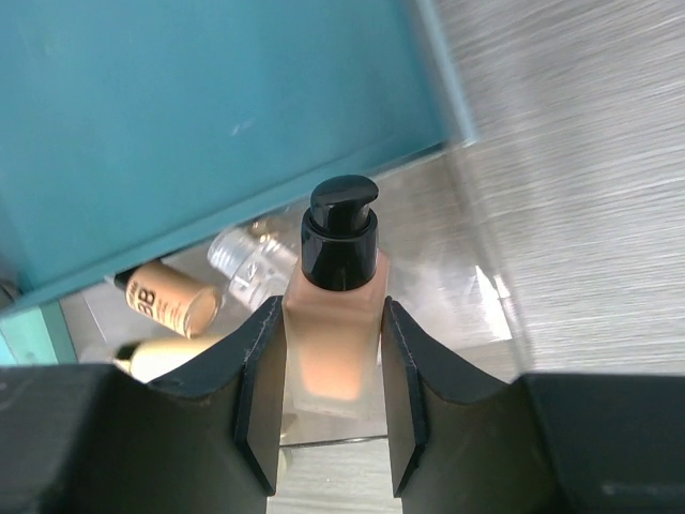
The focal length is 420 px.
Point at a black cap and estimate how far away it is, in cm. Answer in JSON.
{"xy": [338, 224], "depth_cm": 11.6}
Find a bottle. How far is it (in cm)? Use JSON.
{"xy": [334, 299], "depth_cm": 13.1}
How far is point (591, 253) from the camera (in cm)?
27.9
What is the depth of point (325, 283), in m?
0.129
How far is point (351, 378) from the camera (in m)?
0.150
